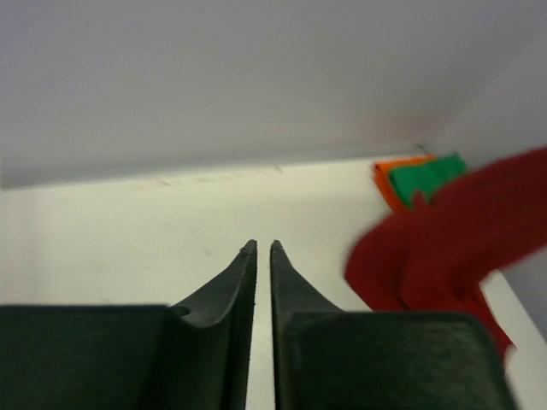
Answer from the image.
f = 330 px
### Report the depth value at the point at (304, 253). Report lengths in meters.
0.615 metres from the camera.

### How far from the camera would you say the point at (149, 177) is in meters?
The camera is 0.595 metres from the point at (149, 177).

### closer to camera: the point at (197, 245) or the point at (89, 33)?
Going with the point at (89, 33).

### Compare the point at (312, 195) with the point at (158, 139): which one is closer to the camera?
Should be the point at (158, 139).

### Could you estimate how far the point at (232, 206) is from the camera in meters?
Maybe 0.618 metres.

